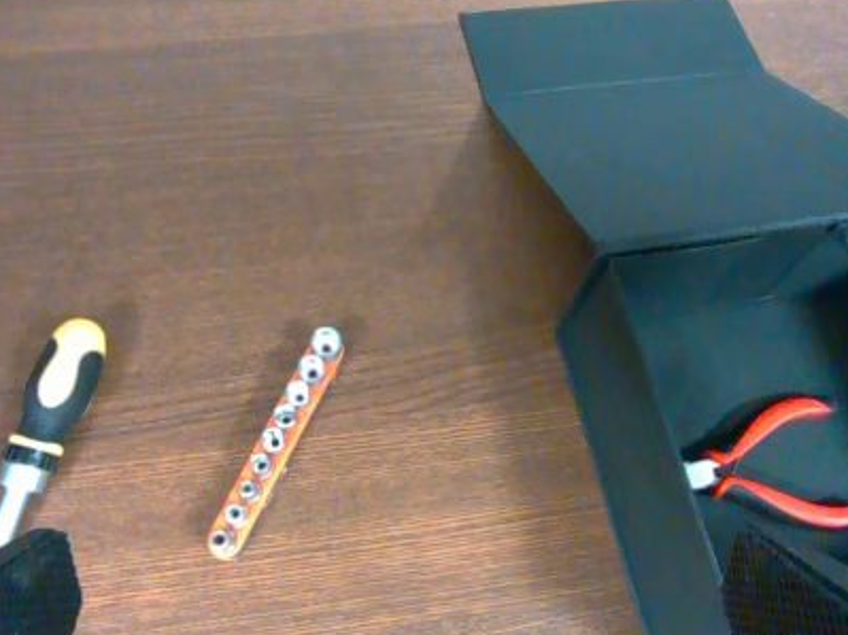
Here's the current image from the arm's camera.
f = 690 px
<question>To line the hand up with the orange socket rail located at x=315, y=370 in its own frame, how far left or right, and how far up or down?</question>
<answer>left 4.4 cm; down 10.2 cm</answer>
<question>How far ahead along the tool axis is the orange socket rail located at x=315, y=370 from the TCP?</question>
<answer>22.7 cm</answer>
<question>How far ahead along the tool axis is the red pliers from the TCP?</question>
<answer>20.4 cm</answer>
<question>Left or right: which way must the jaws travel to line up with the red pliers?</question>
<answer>right</answer>
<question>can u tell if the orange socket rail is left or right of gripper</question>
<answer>left</answer>
